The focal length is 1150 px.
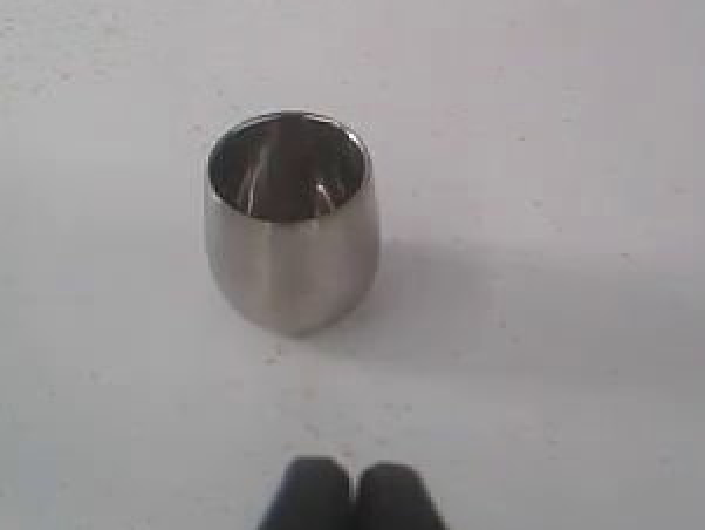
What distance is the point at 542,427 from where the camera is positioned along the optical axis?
466 millimetres

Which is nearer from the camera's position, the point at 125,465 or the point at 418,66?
the point at 125,465

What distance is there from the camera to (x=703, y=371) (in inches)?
19.06

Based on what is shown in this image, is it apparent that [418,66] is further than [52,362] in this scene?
Yes

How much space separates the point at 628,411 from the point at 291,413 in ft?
0.451

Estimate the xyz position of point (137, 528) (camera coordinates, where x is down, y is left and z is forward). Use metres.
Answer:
(0.100, 0.082, 0.441)

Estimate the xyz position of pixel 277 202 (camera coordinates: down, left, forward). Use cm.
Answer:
(-2.7, 3.3, 50.2)

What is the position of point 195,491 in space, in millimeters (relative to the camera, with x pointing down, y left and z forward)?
(88, 61, 451)

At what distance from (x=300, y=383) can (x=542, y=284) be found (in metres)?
0.119

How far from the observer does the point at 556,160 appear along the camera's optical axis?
1.883 ft

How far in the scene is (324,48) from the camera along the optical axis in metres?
0.640

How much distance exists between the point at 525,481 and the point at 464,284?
10.4cm

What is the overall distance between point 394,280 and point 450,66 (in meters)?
0.158

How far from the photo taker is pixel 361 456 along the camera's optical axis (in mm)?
460

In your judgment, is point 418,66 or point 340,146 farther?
point 418,66

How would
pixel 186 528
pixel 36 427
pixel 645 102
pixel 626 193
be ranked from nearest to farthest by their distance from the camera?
pixel 186 528 → pixel 36 427 → pixel 626 193 → pixel 645 102

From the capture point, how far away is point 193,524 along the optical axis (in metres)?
0.441

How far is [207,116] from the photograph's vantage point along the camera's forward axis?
23.77 inches

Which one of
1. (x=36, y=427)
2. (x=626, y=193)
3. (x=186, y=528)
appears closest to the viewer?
(x=186, y=528)

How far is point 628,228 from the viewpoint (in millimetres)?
540

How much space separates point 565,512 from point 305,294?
133 mm

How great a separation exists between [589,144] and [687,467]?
0.624 ft

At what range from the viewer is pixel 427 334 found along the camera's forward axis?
1.644 ft
